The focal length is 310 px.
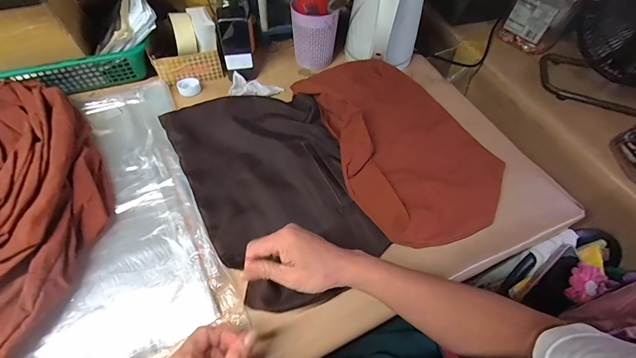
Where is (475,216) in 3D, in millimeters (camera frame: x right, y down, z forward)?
(232, 55, 461)

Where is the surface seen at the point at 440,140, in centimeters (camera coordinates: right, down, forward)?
(21.0, -6.6, 53.8)

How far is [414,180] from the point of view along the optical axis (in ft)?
1.609

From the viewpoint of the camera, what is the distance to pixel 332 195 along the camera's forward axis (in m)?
0.493

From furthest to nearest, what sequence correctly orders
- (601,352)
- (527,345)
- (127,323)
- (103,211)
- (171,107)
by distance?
(171,107), (103,211), (127,323), (527,345), (601,352)

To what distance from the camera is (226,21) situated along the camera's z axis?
1.809 feet

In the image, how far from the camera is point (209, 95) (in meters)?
0.632

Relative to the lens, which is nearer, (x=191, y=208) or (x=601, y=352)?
(x=601, y=352)

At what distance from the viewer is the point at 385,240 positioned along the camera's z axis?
1.462 ft

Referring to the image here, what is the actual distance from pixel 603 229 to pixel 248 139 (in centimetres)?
70.1

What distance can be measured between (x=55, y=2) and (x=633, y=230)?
1.097 meters

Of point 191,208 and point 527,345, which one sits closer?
point 527,345

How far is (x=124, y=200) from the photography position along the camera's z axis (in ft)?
1.525

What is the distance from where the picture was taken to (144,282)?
1.320 ft

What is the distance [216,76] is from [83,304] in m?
0.456

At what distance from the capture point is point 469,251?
18.46 inches

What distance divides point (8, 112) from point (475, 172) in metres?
0.748

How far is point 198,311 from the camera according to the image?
1.280ft

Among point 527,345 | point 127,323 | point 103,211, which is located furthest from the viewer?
point 103,211

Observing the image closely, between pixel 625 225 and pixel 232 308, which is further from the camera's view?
pixel 625 225

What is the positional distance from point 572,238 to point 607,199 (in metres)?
0.153

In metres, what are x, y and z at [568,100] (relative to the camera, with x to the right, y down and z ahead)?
(0.553, -0.174, 0.693)

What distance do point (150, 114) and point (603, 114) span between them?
2.994 feet
